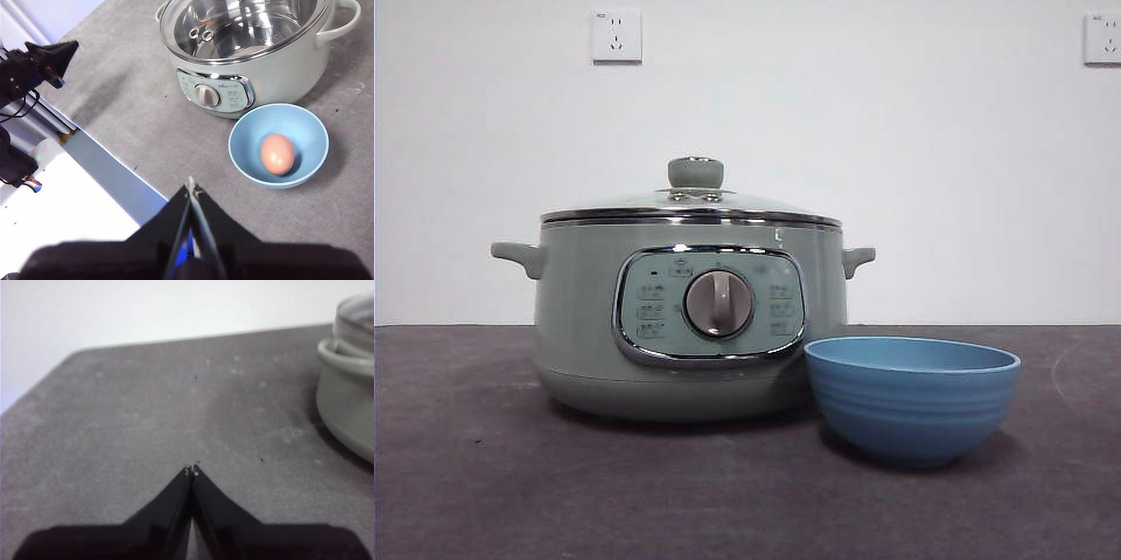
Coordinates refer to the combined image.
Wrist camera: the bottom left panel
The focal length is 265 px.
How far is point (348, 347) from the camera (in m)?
0.248
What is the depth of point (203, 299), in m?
0.701
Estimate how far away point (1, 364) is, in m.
0.788
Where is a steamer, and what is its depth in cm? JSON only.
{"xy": [348, 405], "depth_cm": 26.1}
